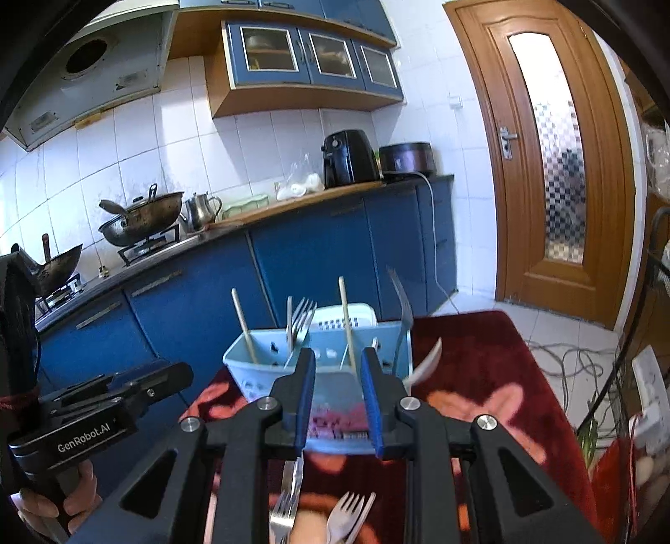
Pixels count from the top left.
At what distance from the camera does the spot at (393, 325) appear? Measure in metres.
It's 0.248 m away.

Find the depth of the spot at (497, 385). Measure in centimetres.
Looks like 28.6 cm.

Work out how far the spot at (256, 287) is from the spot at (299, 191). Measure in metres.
Approximately 0.509 m.

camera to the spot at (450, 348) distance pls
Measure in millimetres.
Approximately 386 mm.

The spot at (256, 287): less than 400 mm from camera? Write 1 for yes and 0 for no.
0

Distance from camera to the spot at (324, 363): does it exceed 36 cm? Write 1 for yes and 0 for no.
0

